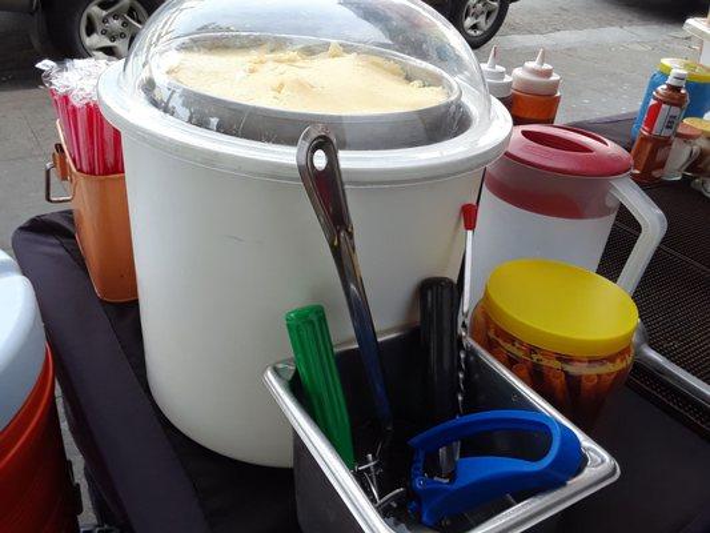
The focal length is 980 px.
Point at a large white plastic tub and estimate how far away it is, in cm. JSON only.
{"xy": [271, 255], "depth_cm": 76.8}
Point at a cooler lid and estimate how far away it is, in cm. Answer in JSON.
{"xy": [568, 151], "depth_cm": 98.5}
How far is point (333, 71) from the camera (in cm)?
86.5
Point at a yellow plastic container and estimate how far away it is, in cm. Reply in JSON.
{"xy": [558, 332], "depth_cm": 80.0}
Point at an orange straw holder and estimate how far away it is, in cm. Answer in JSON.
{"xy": [97, 224], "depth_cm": 100.4}
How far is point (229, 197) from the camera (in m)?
0.752
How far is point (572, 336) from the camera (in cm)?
79.5
